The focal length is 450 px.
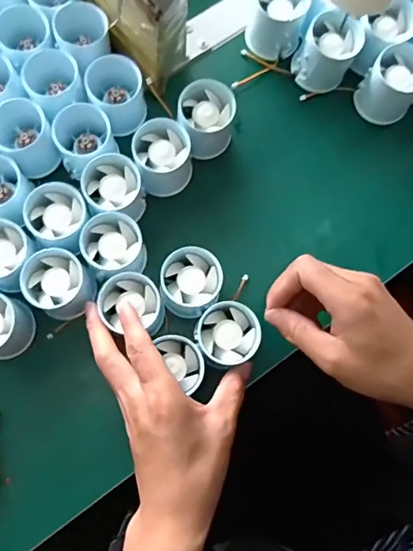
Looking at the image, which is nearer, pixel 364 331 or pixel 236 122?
pixel 364 331

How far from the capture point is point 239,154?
46.6 centimetres

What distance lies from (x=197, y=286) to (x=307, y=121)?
0.742 feet

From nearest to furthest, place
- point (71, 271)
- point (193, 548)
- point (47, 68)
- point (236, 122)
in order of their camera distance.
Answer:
point (193, 548), point (71, 271), point (47, 68), point (236, 122)

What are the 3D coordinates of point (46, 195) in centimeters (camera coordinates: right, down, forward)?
(-14.1, -7.0, 39.2)

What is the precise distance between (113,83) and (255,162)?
162mm

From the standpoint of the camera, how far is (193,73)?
494mm

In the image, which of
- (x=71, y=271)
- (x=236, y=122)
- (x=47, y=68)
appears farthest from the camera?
(x=236, y=122)

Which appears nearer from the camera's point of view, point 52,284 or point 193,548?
point 193,548

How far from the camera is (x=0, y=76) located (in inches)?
17.16

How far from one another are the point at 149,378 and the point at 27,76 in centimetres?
30.3

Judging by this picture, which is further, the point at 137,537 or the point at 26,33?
the point at 26,33

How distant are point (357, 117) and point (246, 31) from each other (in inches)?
5.76

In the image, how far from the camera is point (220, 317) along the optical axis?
394 millimetres

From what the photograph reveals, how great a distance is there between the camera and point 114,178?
1.318 ft

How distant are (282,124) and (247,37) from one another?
0.329 feet

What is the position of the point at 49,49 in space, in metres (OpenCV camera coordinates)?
(-0.149, -0.213, 0.424)

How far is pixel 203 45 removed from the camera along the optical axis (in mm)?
483

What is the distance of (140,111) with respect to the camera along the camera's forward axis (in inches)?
17.92

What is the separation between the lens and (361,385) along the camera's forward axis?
0.329 metres

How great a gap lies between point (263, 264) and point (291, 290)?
9.1cm

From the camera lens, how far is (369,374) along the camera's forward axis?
1.059ft

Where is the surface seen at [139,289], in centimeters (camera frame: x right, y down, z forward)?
(-5.8, 1.3, 38.5)
